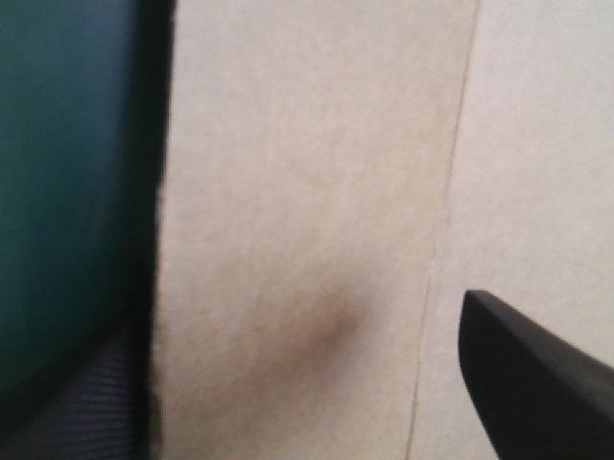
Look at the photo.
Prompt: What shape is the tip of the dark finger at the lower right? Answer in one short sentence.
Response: The tip is rounded.

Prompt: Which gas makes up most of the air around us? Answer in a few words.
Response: Nitrogen gas

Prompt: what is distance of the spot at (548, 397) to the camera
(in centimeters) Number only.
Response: 8.1

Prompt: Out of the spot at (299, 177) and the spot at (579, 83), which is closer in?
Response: spot at (299, 177)

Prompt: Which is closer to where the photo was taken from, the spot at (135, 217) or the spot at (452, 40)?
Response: spot at (135, 217)

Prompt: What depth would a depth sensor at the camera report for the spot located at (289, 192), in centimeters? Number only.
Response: 12.2

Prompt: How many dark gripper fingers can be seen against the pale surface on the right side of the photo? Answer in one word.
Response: One

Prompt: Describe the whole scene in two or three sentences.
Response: This is a blurry close-up of a plain tan surface running up the middle of the photo, with a faint brownish smudge near the bottom. A dark green area fills the left side and a paler beige surface lies on the right. Dark shapes that look like gripper fingers come in at the lower corners.

